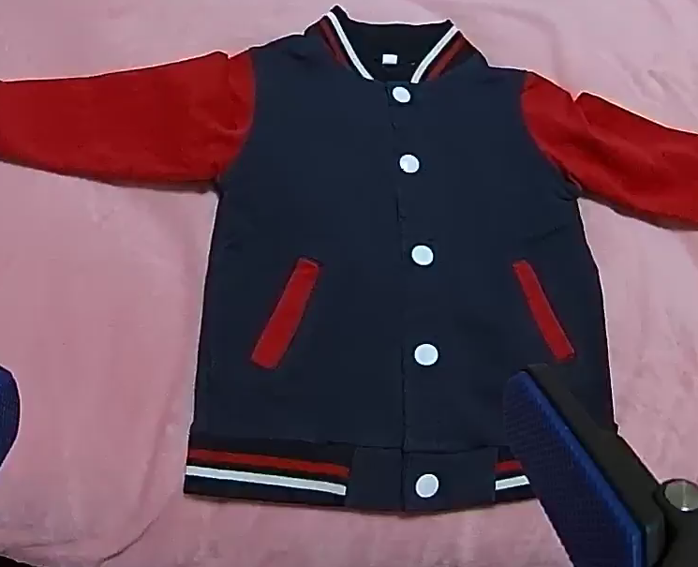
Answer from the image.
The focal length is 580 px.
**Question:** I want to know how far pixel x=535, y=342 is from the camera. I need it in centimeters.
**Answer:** 35.5

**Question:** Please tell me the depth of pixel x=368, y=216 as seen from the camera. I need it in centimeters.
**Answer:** 38.0

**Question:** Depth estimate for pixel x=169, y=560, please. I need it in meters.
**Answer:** 0.308

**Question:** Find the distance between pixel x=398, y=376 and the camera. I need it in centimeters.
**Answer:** 34.5

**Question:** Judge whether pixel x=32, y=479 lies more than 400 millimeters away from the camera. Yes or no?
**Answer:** no

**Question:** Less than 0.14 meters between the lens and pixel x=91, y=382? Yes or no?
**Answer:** no

